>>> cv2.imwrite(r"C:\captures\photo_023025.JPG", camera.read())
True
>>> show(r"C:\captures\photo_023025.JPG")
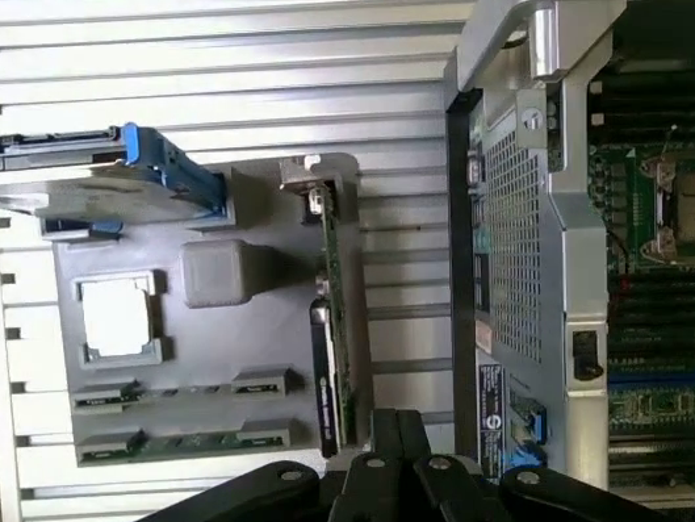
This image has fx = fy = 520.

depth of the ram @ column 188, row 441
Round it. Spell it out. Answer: Thirty-six centimetres
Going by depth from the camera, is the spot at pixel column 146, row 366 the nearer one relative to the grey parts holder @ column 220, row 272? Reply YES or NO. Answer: NO
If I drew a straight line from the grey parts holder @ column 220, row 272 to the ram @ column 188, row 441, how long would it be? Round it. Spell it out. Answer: Nineteen centimetres
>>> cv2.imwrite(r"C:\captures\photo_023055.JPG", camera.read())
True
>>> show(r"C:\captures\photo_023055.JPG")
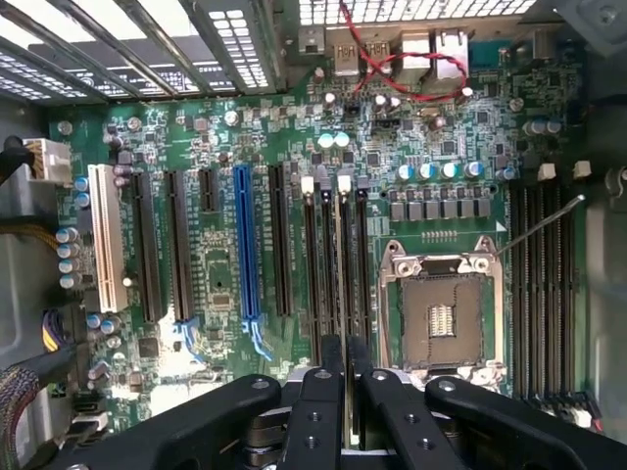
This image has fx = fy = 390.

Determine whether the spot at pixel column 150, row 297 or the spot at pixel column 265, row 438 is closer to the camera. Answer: The spot at pixel column 265, row 438
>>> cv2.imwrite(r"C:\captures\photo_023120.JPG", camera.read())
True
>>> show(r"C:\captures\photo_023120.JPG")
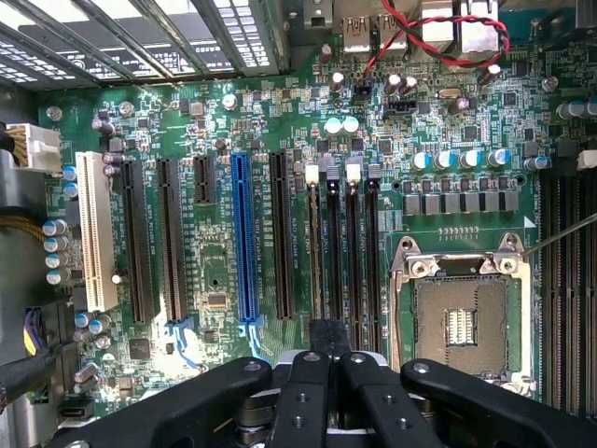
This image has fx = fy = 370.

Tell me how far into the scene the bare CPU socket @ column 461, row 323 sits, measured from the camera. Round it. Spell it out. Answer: Twenty centimetres
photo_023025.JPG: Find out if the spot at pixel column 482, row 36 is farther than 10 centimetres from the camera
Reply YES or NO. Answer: YES
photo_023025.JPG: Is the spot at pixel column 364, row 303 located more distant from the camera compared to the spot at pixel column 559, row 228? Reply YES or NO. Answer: YES
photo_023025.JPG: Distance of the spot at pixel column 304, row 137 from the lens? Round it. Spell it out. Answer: Thirty-eight centimetres
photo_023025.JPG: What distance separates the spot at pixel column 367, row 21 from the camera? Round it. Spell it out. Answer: Thirty-eight centimetres
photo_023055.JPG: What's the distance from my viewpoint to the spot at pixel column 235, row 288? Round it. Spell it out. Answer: Twenty-four centimetres
